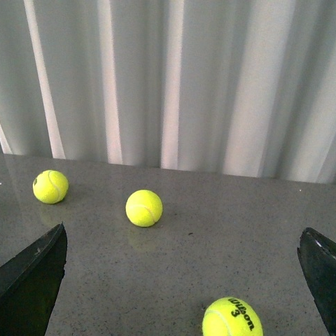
Q1. Does the ball at [232, 319] lie closer than 10 cm to the tips of the claw?
A1. no

